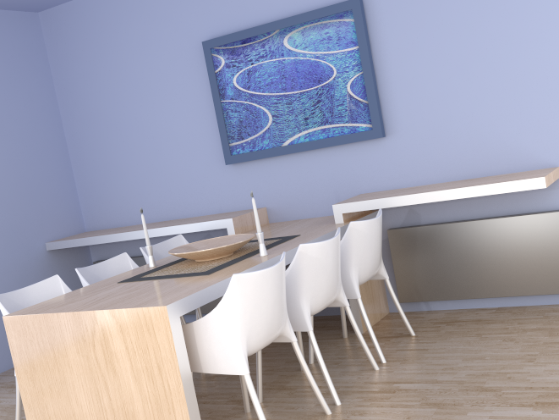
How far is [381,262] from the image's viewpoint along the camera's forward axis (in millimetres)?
4459

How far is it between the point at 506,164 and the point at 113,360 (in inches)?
105

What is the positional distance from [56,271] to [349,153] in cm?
264

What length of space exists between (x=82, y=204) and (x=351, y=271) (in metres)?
3.09

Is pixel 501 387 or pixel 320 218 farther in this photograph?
pixel 320 218

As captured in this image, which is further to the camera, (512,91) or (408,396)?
(512,91)

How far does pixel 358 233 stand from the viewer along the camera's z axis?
13.5 feet

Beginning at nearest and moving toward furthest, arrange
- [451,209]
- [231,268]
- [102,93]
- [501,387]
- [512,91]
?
1. [501,387]
2. [231,268]
3. [512,91]
4. [451,209]
5. [102,93]

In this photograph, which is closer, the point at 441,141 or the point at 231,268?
the point at 231,268

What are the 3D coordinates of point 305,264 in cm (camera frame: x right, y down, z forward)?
(13, 26, 361)

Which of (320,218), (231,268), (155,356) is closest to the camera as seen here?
(155,356)

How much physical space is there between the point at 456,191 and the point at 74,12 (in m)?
3.51

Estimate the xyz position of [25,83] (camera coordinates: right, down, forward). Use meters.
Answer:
(-2.03, -1.01, 6.06)

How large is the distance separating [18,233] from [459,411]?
153 inches

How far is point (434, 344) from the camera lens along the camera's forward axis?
425 cm

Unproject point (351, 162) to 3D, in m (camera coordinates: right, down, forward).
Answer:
(0.49, -0.32, 5.10)

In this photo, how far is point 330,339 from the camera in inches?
187

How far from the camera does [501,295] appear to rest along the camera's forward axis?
467 cm

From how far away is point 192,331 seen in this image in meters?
3.22

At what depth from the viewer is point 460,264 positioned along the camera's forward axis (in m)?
4.76

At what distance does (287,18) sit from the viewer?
5077 mm

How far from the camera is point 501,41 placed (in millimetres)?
4495

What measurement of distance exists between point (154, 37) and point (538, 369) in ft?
12.2
